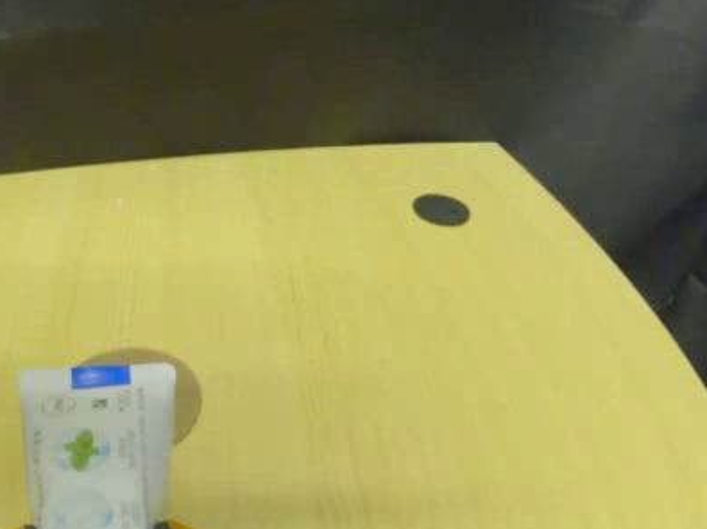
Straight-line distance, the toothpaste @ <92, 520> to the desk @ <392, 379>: 25 centimetres.
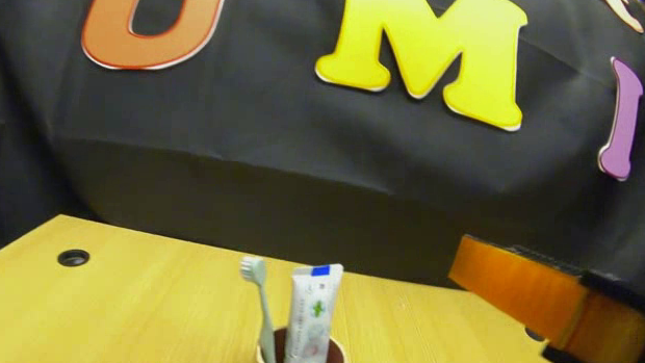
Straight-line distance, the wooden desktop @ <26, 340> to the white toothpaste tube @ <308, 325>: 29 centimetres.
